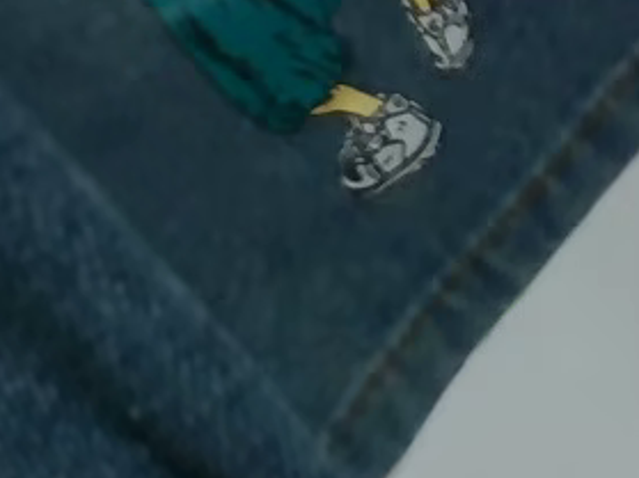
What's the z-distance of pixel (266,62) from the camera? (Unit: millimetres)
about 294 mm
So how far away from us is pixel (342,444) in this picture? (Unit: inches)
about 12.3 in
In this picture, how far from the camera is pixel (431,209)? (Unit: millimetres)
about 313 mm
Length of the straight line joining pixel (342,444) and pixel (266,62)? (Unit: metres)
about 0.086 m
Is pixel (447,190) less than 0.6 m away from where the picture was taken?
yes
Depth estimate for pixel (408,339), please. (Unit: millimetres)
about 316 mm
